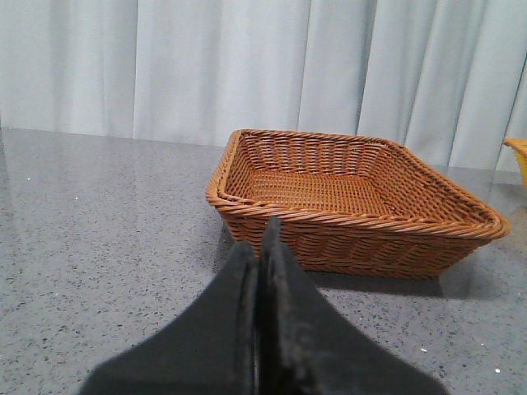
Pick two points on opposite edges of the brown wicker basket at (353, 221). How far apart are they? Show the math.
Real span ≈ 23.9 cm
Edge pixels: (206, 193), (503, 216)
Apparent span = √((503 − 206)² + (216 − 193)²) = 298 px
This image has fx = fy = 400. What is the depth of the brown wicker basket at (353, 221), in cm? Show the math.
Depth = focal length × real span / apparent span = 400 × 23.9 / 298 = 32.1 cm
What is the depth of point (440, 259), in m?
0.328
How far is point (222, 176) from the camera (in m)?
0.368
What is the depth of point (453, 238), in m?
0.302
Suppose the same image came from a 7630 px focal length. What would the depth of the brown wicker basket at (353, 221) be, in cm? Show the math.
Depth = focal length × real span / apparent span = 7630 × 23.9 / 298 = 611.9 cm
